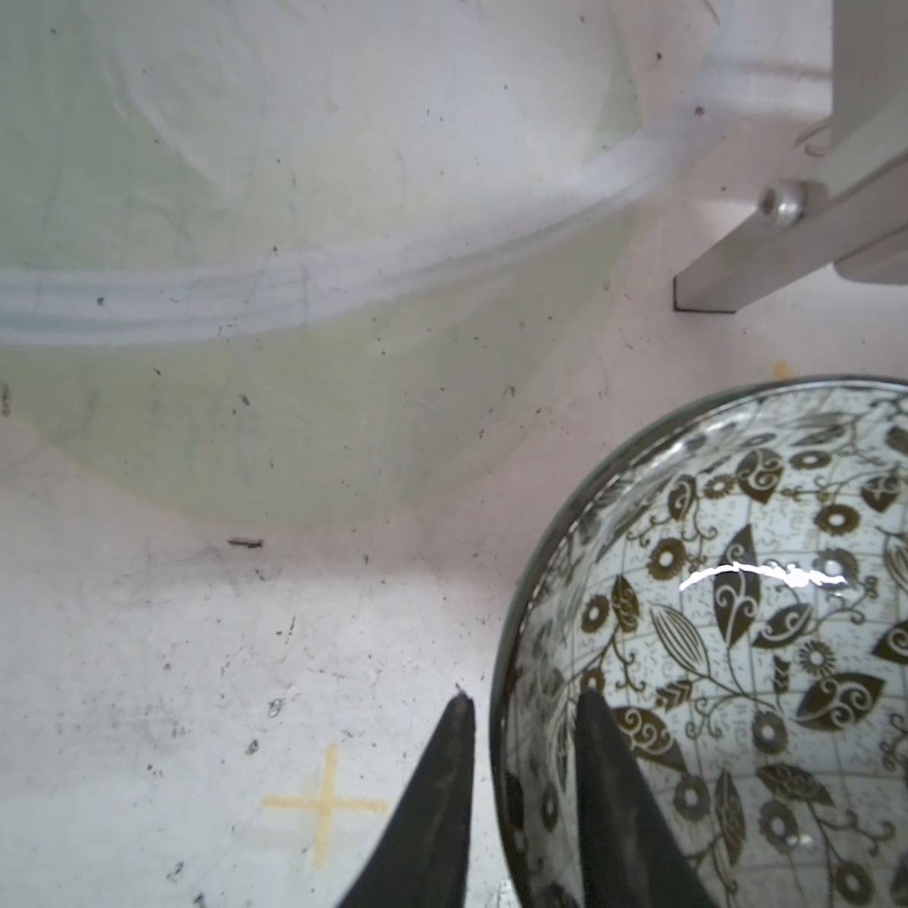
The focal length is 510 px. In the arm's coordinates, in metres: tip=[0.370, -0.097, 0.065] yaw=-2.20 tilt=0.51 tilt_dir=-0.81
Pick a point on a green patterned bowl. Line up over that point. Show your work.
Green patterned bowl: at (856, 603)
Where the gripper would land: (524, 732)
Offset right in the image ≈ 0.086 m
Offset up in the image ≈ 0.013 m
Image right, in the arm's axes = (cos(yaw), sin(yaw)) = (cos(-2.20), sin(-2.20)) = (-0.589, -0.808)
Image up, in the arm's axes = (-sin(yaw), cos(yaw)) = (0.808, -0.589)
Move = offset right × image right + offset up × image up = 0.086 × (-0.589, -0.808) + 0.013 × (0.808, -0.589) = (-0.040, -0.077) m
Goal = tip + move = (0.370, -0.097) + (-0.040, -0.077) = (0.330, -0.174) m
Distance to move = √((-0.040)² + (-0.077)²) = 0.087 m
Lined up already (within 0.02 m)? 0.087 ≥ 0.02, so no
